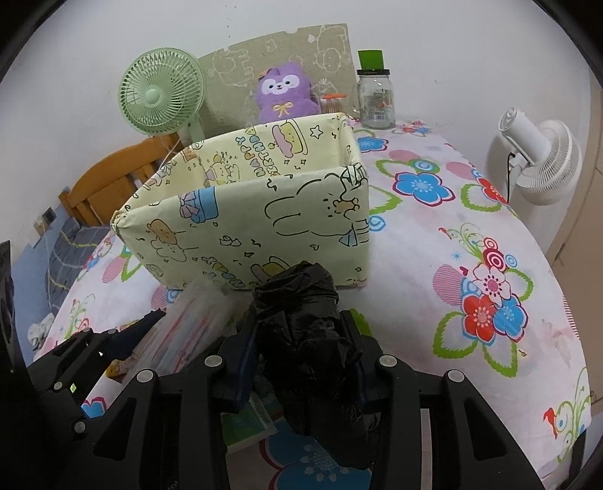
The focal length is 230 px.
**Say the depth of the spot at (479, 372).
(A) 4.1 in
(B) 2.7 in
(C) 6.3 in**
A

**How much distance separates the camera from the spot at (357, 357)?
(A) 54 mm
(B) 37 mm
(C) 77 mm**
C

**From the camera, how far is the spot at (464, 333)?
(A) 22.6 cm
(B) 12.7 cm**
B

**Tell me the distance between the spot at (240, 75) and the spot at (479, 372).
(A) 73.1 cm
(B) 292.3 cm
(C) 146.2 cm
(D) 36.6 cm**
A

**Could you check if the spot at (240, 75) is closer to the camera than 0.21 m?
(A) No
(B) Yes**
A

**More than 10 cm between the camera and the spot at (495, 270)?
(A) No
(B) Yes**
B

